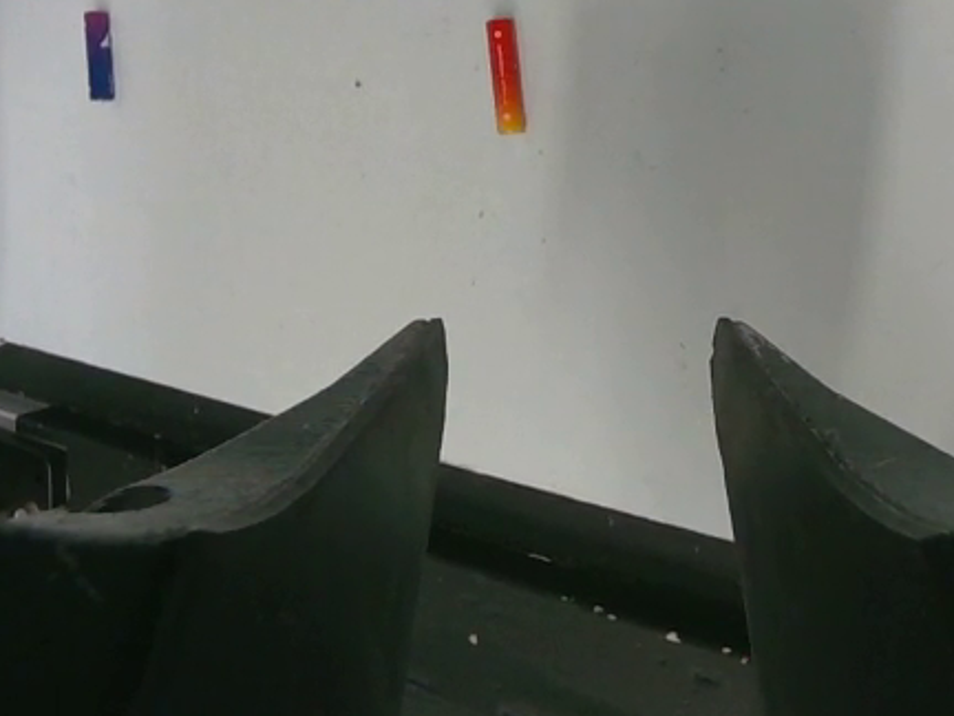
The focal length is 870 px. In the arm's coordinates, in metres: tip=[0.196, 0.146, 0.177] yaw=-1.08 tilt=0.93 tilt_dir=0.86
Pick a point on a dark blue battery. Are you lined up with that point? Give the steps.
Dark blue battery: at (96, 20)
Spot straight below the gripper: (790, 269)
Gap right in the image ≈ -0.333 m
Gap up in the image ≈ 0.113 m
Image right, in the arm's axes = (cos(yaw), sin(yaw)) = (cos(-1.08), sin(-1.08)) = (0.471, -0.882)
Image up, in the arm's axes = (-sin(yaw), cos(yaw)) = (0.882, 0.471)
Move = gap right × image right + gap up × image up = -0.333 × (0.471, -0.882) + 0.113 × (0.882, 0.471) = (-0.057, 0.347) m
Target = tip + move = (0.196, 0.146) + (-0.057, 0.347) = (0.139, 0.493) m
Distance to move = √((-0.057)² + 0.347²) = 0.352 m
Lined up (within 0.02 m)? 0.352 ≥ 0.02, so no
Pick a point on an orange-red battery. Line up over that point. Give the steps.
Orange-red battery: at (502, 43)
Spot straight below the gripper: (790, 269)
Gap right in the image ≈ -0.104 m
Gap up in the image ≈ 0.084 m
Image right, in the arm's axes = (cos(yaw), sin(yaw)) = (cos(-1.08), sin(-1.08)) = (0.471, -0.882)
Image up, in the arm's axes = (-sin(yaw), cos(yaw)) = (0.882, 0.471)
Move = gap right × image right + gap up × image up = -0.104 × (0.471, -0.882) + 0.084 × (0.882, 0.471) = (0.025, 0.131) m
Target = tip + move = (0.196, 0.146) + (0.025, 0.131) = (0.221, 0.277) m
Distance to move = √(0.025² + 0.131²) = 0.133 m
Already lined up (within 0.02 m)? 0.133 ≥ 0.02, so no
